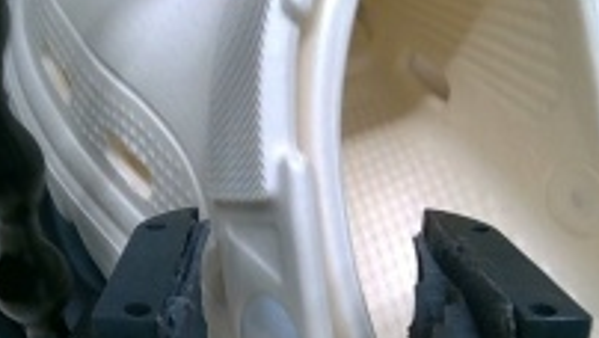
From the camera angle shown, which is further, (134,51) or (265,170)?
(134,51)

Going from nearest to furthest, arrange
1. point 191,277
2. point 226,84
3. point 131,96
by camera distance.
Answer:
point 191,277, point 226,84, point 131,96

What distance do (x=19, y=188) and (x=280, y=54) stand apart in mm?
52

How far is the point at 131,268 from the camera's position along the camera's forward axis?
0.083 meters

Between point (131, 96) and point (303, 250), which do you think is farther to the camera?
point (131, 96)

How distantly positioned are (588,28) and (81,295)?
0.114 meters

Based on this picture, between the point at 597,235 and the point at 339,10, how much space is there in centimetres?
8.6

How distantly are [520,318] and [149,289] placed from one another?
4.4 cm

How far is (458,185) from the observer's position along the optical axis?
17.4cm

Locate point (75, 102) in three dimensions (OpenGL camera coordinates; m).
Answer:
(-0.052, 0.015, -0.148)

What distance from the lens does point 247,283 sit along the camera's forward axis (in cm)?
8.7

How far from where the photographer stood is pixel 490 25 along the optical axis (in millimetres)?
157

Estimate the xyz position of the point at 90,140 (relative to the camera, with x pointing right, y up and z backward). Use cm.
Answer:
(-4.8, 0.6, -14.5)

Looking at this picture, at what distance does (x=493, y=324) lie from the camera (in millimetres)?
81

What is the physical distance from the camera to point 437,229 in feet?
0.343

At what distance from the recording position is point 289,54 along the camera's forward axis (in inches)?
3.91

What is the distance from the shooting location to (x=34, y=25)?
6.16 inches

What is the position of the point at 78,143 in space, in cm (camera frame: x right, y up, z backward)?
(-5.1, 0.6, -14.7)

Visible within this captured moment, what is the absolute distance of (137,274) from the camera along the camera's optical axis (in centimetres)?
8.1

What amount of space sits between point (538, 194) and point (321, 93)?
0.083 m

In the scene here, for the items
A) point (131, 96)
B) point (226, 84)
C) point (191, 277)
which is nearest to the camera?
point (191, 277)

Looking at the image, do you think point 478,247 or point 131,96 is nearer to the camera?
point 478,247
